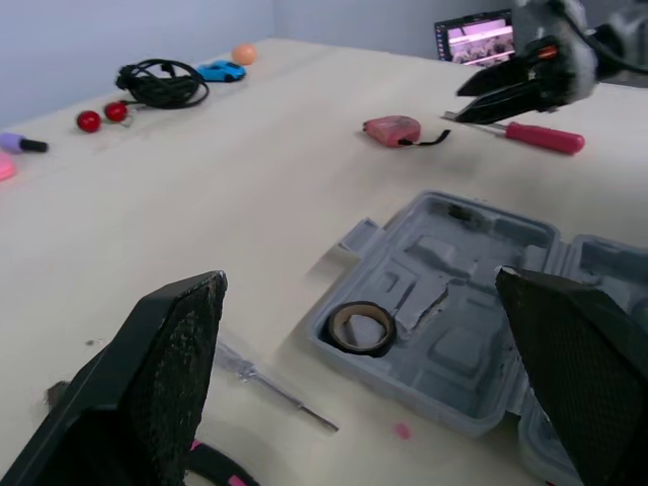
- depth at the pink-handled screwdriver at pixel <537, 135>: 18.4 in
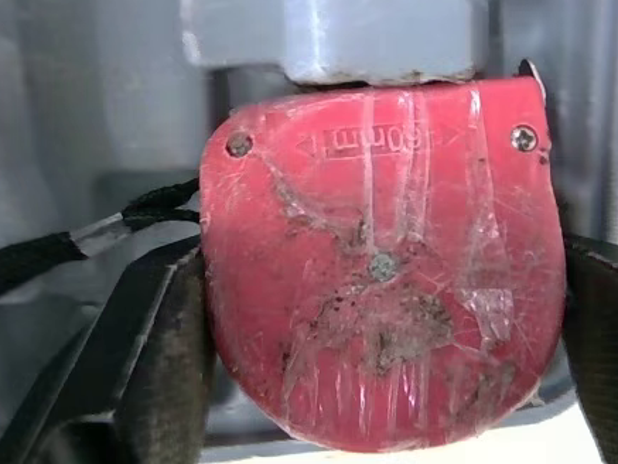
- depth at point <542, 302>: 3.3 in
